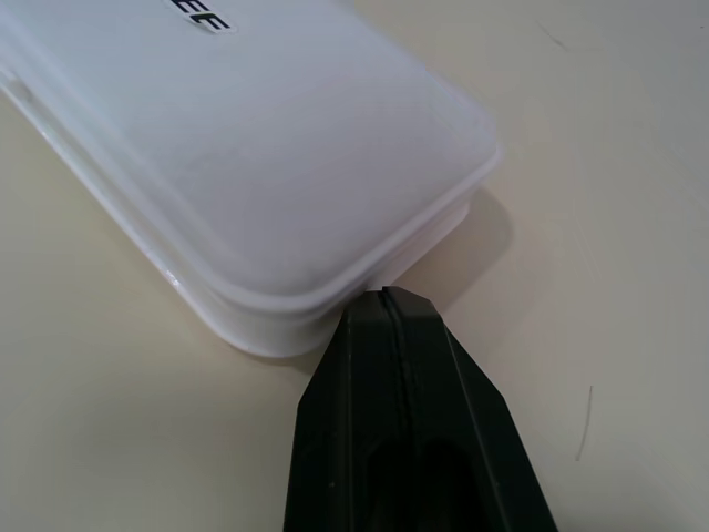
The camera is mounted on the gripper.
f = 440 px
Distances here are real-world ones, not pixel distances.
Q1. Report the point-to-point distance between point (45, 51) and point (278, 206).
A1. 63 mm.

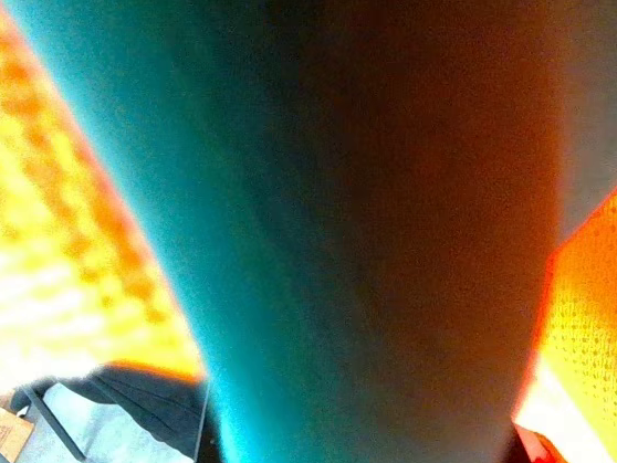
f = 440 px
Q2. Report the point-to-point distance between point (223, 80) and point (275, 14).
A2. 12 mm.

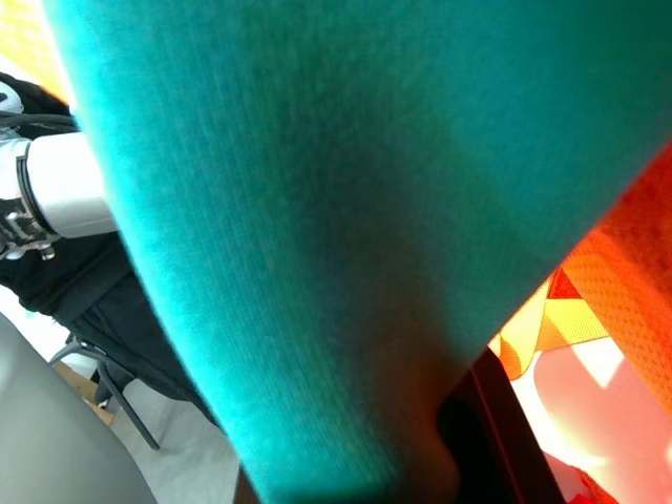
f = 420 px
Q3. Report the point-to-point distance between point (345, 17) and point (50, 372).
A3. 275 mm.

